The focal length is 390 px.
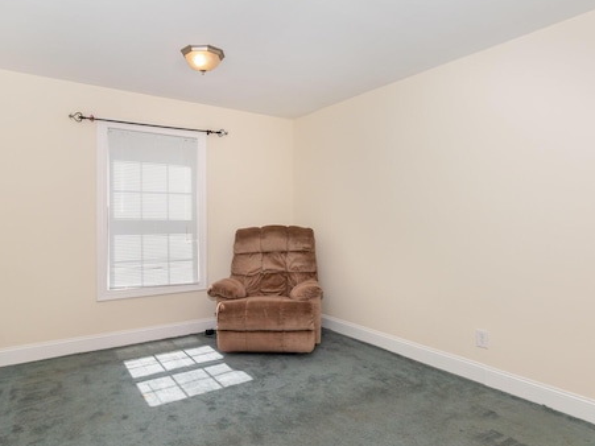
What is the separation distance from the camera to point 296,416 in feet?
7.78

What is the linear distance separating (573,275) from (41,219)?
4.01 m

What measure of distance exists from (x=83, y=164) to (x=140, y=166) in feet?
1.62

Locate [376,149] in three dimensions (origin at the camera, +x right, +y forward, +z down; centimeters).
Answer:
(75, 374, -69)

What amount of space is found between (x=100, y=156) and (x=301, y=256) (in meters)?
2.14

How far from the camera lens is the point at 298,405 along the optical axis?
2502 millimetres

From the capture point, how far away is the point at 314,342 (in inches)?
139

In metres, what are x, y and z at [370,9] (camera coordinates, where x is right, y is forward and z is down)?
(0.42, 2.32, -1.24)

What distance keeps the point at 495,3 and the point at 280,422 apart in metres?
2.71

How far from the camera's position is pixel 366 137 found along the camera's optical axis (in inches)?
152

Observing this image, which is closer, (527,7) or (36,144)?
(527,7)

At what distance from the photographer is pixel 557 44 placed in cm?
250

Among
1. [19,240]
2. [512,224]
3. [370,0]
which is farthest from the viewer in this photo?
[19,240]

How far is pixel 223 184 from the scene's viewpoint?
4.34 metres

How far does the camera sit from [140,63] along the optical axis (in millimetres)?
3063

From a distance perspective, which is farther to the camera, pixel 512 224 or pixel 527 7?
pixel 512 224

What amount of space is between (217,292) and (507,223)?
7.91ft

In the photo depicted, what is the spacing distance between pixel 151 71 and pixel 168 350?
243 centimetres

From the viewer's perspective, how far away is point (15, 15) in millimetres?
2339

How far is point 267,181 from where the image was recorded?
4673mm

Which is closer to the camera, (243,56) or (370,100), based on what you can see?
(243,56)

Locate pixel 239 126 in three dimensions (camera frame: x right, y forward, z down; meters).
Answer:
(-0.66, 4.45, -1.09)

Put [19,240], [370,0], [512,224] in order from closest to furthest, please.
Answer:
[370,0] → [512,224] → [19,240]
